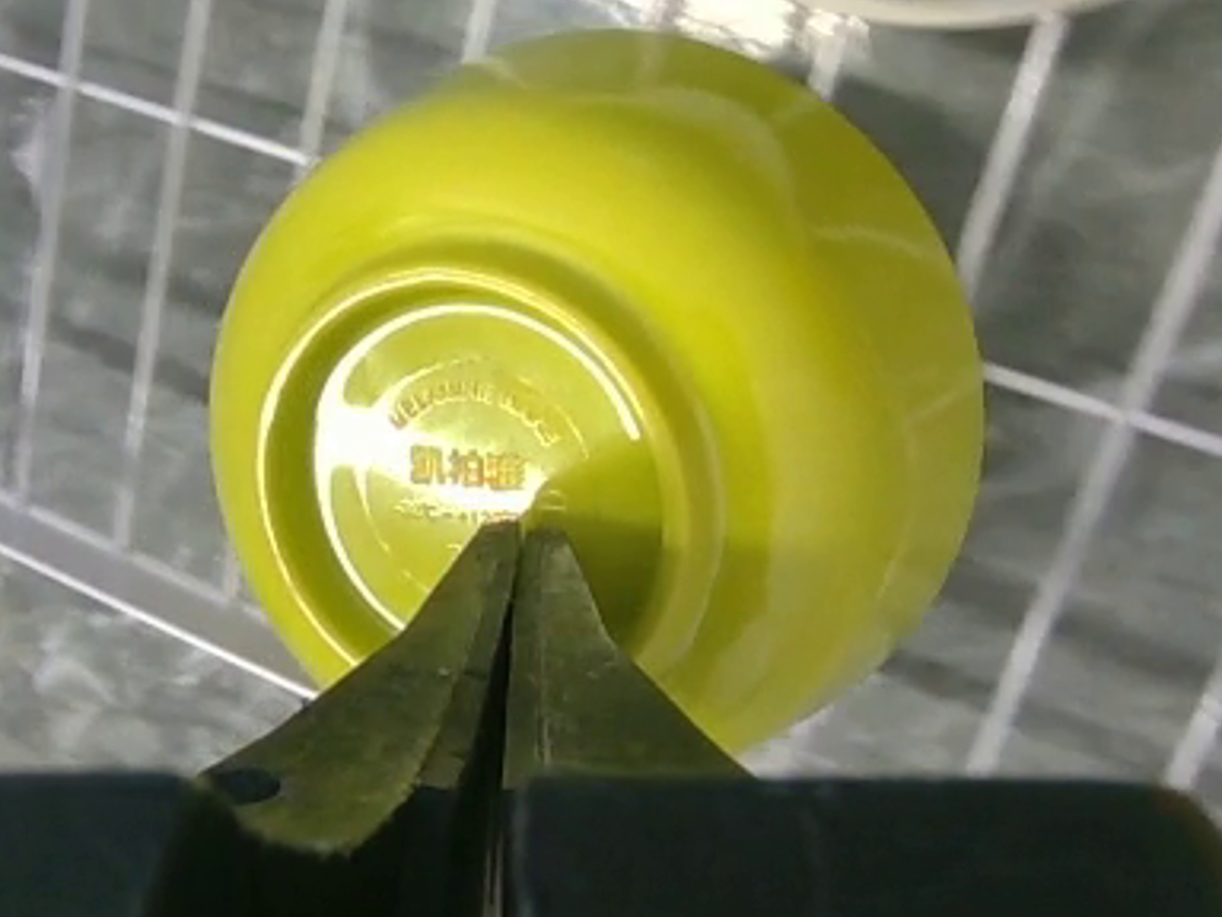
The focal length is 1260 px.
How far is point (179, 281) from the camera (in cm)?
28.1
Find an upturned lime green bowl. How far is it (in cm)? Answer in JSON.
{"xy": [638, 281], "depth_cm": 13.9}
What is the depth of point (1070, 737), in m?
0.226
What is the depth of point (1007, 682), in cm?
22.8
